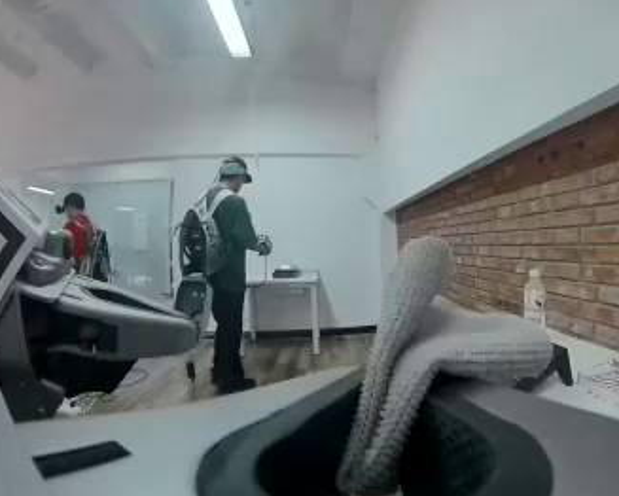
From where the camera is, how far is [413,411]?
0.244ft

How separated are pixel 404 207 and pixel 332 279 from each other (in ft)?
3.84

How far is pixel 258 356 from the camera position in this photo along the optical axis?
2850 mm

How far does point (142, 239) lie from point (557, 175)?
4.09m

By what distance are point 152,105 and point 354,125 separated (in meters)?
2.65

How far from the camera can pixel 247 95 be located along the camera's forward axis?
3.32 metres

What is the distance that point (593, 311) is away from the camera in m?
0.58

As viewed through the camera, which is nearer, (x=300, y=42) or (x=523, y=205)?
(x=523, y=205)

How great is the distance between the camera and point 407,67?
191.3 centimetres

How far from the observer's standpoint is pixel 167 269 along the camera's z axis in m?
3.56

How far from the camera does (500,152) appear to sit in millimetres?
915

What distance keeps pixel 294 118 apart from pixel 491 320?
3.58 meters

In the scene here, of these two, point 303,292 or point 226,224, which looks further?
point 303,292

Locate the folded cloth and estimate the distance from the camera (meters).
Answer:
(419,358), 0.080 meters

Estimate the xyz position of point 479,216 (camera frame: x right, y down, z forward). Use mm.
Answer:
(855, -153, 1271)

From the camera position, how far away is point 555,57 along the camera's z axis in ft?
1.65

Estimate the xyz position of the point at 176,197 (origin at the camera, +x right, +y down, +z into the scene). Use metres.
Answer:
(-1.630, -0.584, 3.477)

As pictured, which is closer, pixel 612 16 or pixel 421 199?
pixel 612 16
